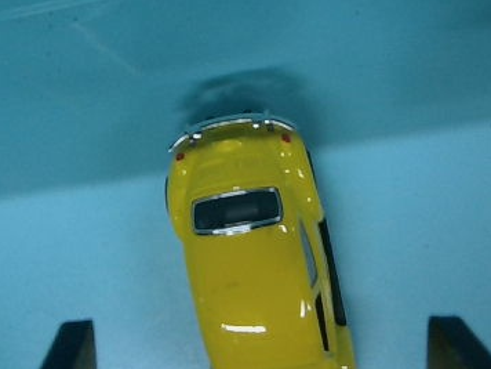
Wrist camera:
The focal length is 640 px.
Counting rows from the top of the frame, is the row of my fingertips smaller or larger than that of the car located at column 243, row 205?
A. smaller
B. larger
B.
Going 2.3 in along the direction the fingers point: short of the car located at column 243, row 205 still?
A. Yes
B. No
B.
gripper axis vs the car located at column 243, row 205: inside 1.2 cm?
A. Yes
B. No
B.
